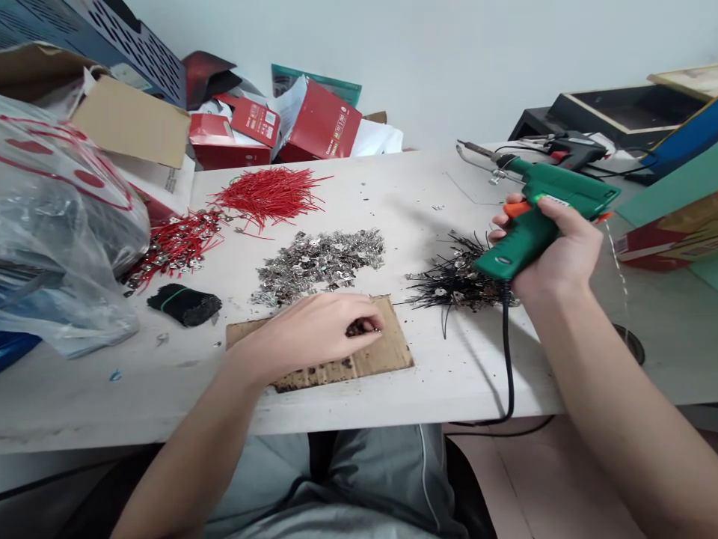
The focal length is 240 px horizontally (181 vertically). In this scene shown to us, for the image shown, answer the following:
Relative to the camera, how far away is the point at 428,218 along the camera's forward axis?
1.263 feet

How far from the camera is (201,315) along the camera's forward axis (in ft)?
0.993

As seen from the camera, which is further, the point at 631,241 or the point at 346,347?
the point at 631,241

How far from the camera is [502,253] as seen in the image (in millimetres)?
239

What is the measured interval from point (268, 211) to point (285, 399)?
0.370m

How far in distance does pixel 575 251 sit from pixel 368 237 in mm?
242

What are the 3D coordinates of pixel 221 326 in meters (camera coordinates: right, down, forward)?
(-0.176, 0.097, 0.311)

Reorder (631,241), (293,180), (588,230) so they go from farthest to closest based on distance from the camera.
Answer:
1. (293,180)
2. (631,241)
3. (588,230)

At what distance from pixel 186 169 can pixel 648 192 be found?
30.62 inches

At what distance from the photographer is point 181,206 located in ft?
1.389

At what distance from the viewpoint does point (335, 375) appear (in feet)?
0.846

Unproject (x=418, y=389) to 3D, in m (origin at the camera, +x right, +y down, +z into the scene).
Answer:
(0.063, 0.168, 0.249)

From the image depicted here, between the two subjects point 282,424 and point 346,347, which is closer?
point 346,347

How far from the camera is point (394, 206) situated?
0.408 meters

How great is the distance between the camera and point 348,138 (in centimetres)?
89.4

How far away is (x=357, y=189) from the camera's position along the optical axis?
0.441 meters

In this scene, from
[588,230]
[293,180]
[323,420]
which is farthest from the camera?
[293,180]

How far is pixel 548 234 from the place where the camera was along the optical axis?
22.5 cm

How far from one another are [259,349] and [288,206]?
33.4cm

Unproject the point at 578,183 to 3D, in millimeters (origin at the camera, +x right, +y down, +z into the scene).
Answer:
(211, -110, 225)

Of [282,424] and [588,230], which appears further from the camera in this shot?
[282,424]

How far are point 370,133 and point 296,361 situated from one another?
1.101m

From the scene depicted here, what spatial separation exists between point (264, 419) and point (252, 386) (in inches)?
4.44
